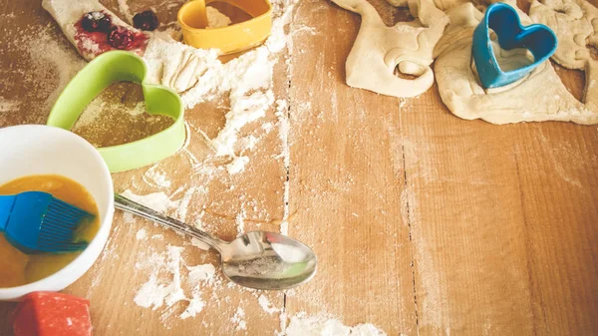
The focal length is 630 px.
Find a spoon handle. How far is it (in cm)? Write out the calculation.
Location: (166, 221)
Endpoints: (115, 198), (225, 243)
Size in the image = sqrt((225 - 115)^2 + (243 - 198)^2) = 119 px
Actual size: about 8.7 cm
Distance = focal length * actual size / size in the image = 630 * 8.7 / 119 = 46.1 cm
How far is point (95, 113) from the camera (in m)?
0.515
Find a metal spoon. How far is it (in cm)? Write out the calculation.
Location: (244, 252)
Endpoints: (115, 204), (312, 276)
Size in the image = sqrt((312 - 115)^2 + (276 - 204)^2) = 210 px
Actual size: about 15.1 cm
Distance = focal length * actual size / size in the image = 630 * 15.1 / 210 = 45.3 cm
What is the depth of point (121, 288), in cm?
45.0
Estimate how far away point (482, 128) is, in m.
0.536
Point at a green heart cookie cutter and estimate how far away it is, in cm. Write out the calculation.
Location: (153, 106)
Endpoints: (75, 76), (178, 149)
Size in the image = sqrt((178 - 75)^2 + (149 - 76)^2) = 126 px
Actual size: about 10.0 cm
Distance = focal length * actual size / size in the image = 630 * 10.0 / 126 = 50.0 cm
